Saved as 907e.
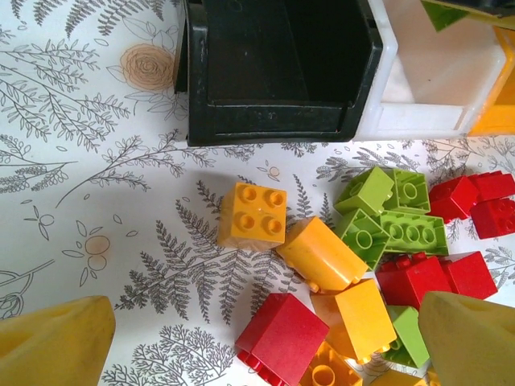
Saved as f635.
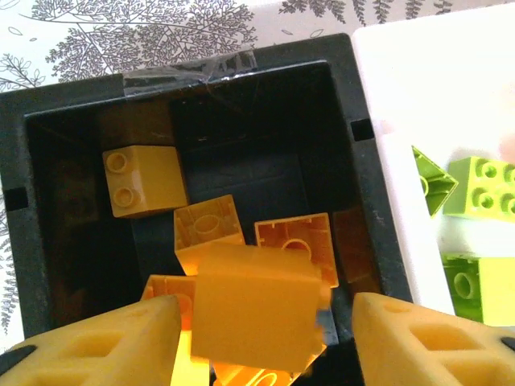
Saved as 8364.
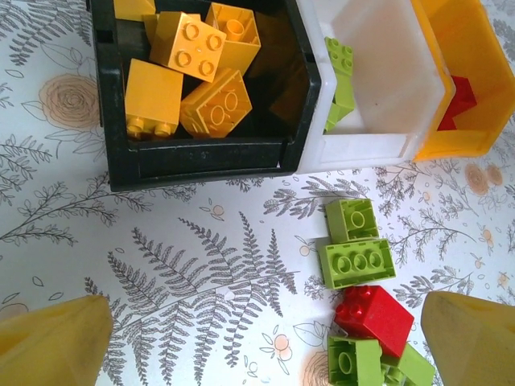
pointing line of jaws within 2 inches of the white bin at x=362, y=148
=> no
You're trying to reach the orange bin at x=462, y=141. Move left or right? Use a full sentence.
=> To grasp the orange bin at x=462, y=141, the jaws have to slide right.
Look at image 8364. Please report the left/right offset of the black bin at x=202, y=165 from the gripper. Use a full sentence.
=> The arm's lateral step to align the jaws with the black bin at x=202, y=165 is 1.4 inches left.
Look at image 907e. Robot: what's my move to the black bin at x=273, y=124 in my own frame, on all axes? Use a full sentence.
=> Your fingertips get to the black bin at x=273, y=124 if you move the hand 0.3 inches right, 0.9 inches up and 5.2 inches forward.
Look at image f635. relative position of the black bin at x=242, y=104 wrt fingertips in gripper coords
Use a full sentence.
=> The arm brings its fingertips to the black bin at x=242, y=104 by translating the gripper 0.4 inches left, 1.9 inches up and 2.3 inches forward.
